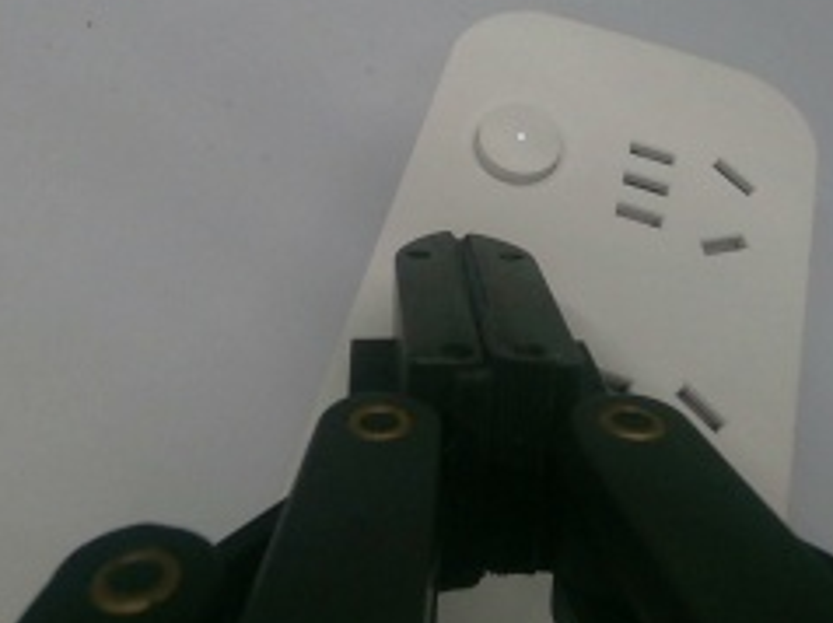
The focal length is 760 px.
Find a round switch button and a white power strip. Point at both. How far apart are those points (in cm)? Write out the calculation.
Round switch button: at (516, 145), depth ≈ 12.4 cm
White power strip: at (663, 292), depth ≈ 11.6 cm
Gap in the image plane ≈ 3.2 cm
Depth gap = 12.4 - 11.6 = 0.8 cm
Total distance = √(gap in the image plane² + depth gap²) = √(3.2² + 0.8²) = 3.3 cm
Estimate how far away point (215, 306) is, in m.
0.140
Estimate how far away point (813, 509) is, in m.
0.134
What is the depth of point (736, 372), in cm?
11.2
